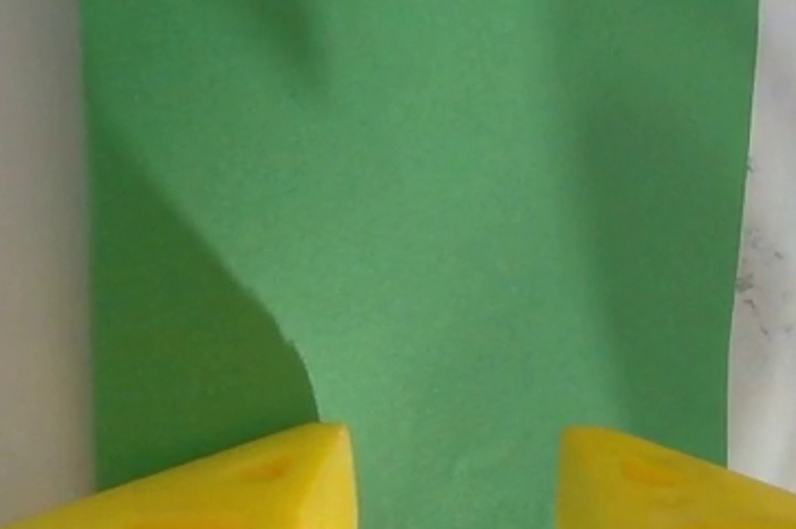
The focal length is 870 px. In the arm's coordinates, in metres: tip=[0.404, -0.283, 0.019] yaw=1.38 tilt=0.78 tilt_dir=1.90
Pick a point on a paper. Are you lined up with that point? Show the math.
Paper: pixel (428, 51)
Spot straight below the gripper: (420, 450)
Gap right in the image: about 0.000 m
Gap up in the image: about 0.046 m
Image right, in the arm's axes = (cos(yaw), sin(yaw)) = (cos(1.38), sin(1.38)) = (0.190, 0.982)
Image up, in the arm's axes = (-sin(yaw), cos(yaw)) = (-0.982, 0.190)
Move = gap right * image right + gap up * image up = 0.000 * (0.190, 0.982) + 0.046 * (-0.982, 0.190) = (-0.045, 0.009) m
Goal = tip + move = (0.404, -0.283) + (-0.045, 0.009) = (0.359, -0.274) m
Length of the move = sqrt((-0.045)^2 + 0.009^2) = 0.046 m
Lined up (within 0.02 m)? 0.046 >= 0.02, so no
